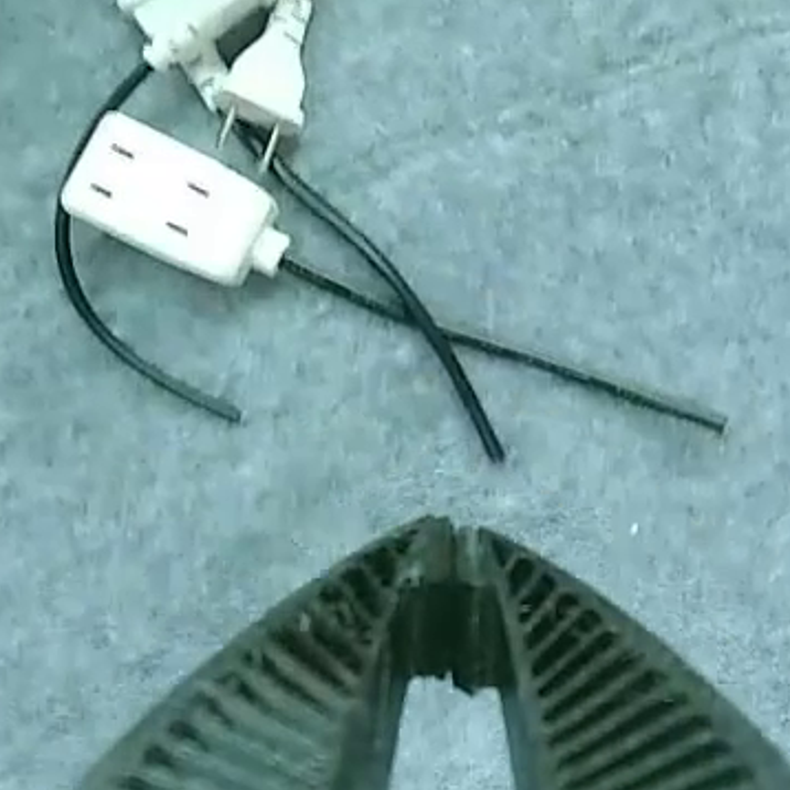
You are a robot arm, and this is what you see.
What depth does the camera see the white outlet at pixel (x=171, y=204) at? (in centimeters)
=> Depth: 26.2 cm.
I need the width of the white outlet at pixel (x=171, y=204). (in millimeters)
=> About 30 mm across.
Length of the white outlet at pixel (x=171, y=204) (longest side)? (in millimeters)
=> It's about 57 mm long.
